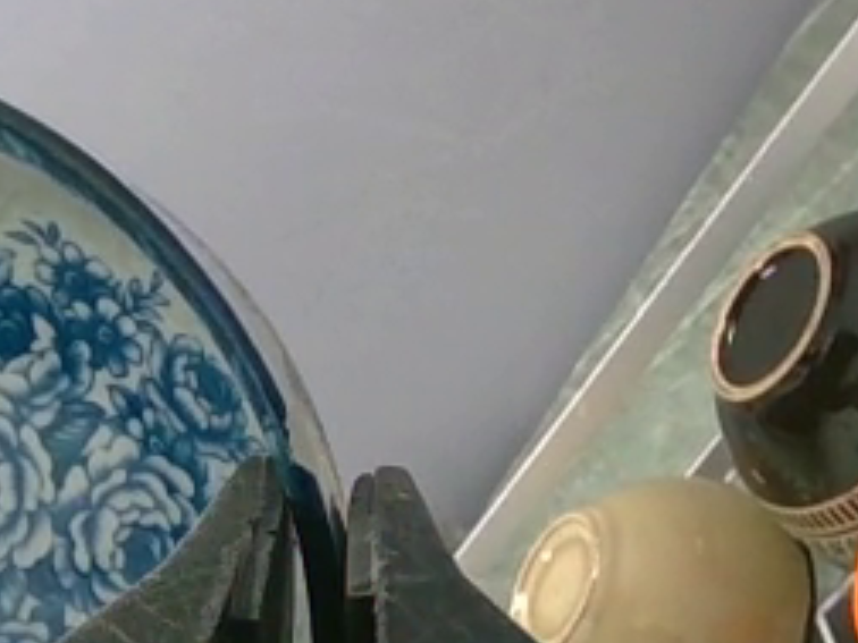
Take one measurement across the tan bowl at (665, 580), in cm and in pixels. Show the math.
Real span ≈ 9.6 cm
Opposite edges: (519, 576), (812, 576)
Span in the image = 812 − 519 = 293 px
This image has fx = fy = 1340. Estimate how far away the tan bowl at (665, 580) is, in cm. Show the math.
Depth = focal length × real span / span in the image = 1340 × 9.6 / 293 = 43.9 cm
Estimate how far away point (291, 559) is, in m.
0.11
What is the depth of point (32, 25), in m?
0.69
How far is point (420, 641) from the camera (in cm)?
9.1
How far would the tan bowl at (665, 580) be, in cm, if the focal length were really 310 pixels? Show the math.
Depth = focal length × real span / span in the image = 310 × 9.6 / 293 = 10.2 cm
